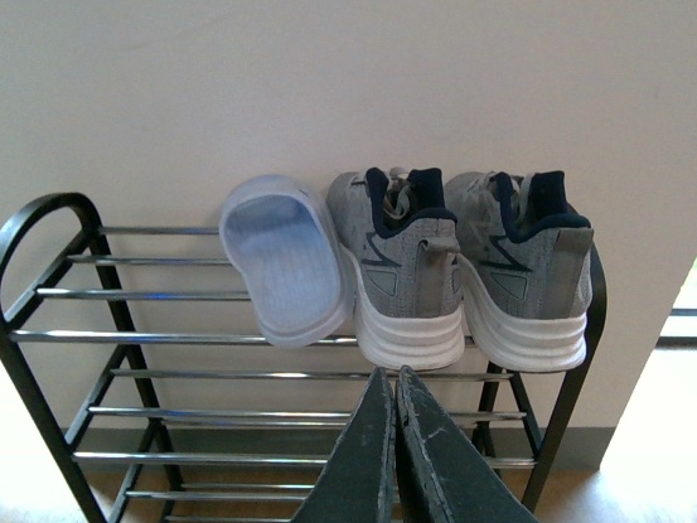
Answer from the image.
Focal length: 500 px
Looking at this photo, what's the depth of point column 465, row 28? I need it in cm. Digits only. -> 46.8
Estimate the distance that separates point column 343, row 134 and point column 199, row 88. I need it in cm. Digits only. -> 14.9
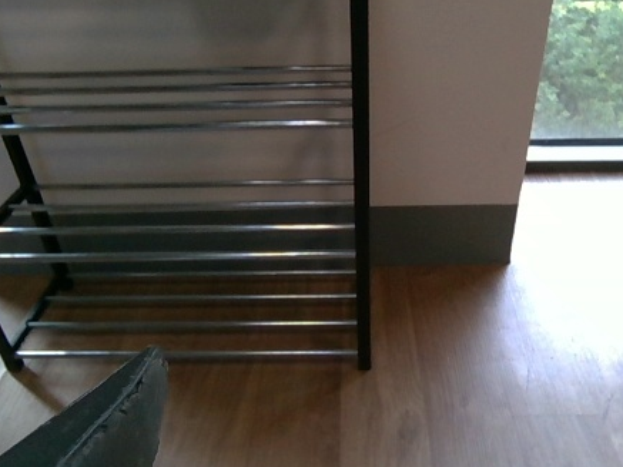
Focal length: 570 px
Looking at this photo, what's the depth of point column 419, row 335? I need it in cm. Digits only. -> 85.0
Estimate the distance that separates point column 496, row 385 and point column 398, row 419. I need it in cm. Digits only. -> 14.9
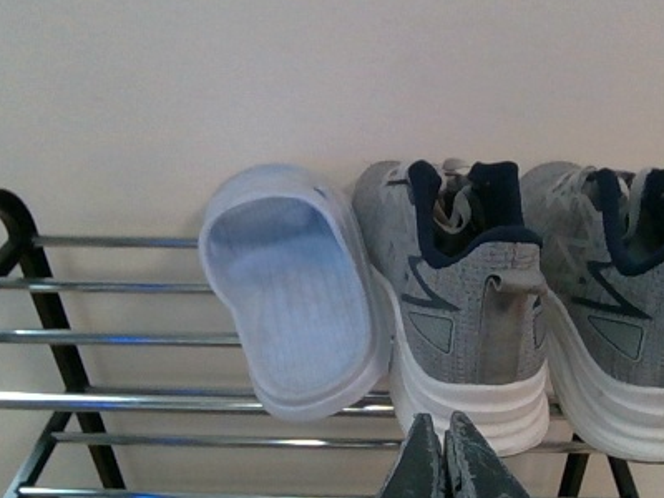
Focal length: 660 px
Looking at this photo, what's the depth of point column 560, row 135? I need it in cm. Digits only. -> 49.0
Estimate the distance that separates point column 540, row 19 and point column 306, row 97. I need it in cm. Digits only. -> 17.3
